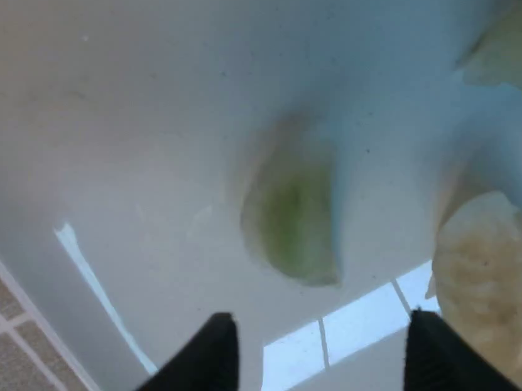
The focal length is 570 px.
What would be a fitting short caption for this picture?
Blurry dumpling-like lumps on a pale surface
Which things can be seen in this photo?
A blurry pale green lump, a cream-coloured lump, part of another greenish one, a pale smooth surface with bright reflections, brown tiles and two dark gripper fingertips.
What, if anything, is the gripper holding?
Nothing can be seen held between its fingers.
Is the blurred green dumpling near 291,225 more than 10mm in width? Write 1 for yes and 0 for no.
1
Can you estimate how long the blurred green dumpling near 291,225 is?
roughly 36mm
